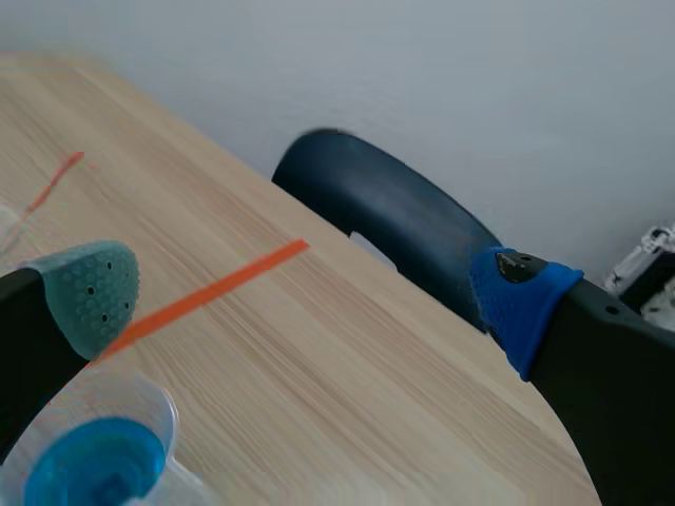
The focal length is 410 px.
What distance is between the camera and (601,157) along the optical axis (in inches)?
51.61

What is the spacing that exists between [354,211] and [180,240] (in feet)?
0.92

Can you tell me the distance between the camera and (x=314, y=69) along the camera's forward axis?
1.10 m

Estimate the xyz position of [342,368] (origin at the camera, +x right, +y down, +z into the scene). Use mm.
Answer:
(-2, 121, 424)

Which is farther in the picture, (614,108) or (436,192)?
(614,108)

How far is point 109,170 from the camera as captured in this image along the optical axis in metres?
0.56

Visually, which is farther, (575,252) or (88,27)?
(575,252)

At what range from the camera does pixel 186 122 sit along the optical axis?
0.71m

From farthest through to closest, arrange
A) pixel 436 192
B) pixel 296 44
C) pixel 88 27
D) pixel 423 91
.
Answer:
1. pixel 423 91
2. pixel 296 44
3. pixel 88 27
4. pixel 436 192

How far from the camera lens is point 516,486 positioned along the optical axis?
380 millimetres

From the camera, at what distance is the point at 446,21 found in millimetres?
1052

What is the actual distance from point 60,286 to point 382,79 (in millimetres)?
1172

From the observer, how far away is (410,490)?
1.149 ft

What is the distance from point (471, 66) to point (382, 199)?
711 millimetres

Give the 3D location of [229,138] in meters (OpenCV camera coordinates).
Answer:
(-0.323, -0.316, 1.159)

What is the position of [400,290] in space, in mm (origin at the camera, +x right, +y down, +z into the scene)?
(73, 52, 539)

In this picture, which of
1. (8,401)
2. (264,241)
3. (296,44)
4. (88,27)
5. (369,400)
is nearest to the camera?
(8,401)

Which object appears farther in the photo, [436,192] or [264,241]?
[436,192]

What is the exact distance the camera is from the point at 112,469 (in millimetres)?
284

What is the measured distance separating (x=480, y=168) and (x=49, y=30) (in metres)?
1.20

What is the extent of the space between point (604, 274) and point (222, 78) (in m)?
1.56

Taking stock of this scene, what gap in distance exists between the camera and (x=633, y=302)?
5.300ft

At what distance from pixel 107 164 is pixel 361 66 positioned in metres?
0.77
